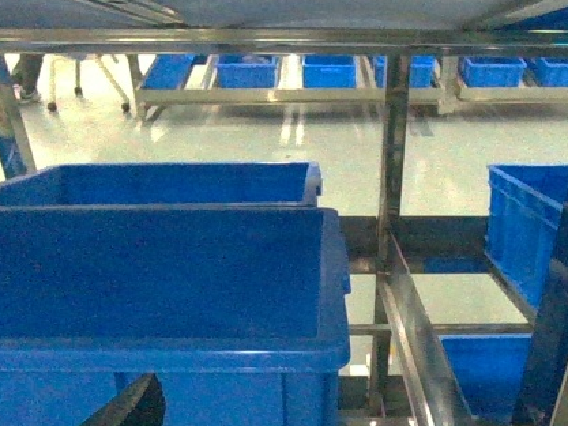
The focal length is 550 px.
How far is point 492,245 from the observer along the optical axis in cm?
92.7

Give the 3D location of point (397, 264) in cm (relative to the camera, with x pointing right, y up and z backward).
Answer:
(18.3, -8.4, -87.5)

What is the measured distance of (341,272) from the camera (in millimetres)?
427

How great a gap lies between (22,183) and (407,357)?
627mm

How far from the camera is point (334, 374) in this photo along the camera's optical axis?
1.082 ft

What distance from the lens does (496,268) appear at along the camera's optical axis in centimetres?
91.3

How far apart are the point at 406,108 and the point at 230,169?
0.308 meters

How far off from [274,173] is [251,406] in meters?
0.621

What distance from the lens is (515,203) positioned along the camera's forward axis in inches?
32.54

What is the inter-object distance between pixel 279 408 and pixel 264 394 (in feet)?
0.047

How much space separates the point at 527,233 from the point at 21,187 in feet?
2.469

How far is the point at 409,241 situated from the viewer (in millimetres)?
983

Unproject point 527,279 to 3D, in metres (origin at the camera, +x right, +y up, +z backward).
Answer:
(0.358, -0.098, -0.772)

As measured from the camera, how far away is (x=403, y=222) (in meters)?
0.989

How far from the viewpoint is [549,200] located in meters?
0.707

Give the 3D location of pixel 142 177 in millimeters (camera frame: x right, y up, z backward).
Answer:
(-231, 57, -950)

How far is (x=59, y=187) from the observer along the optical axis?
3.174ft
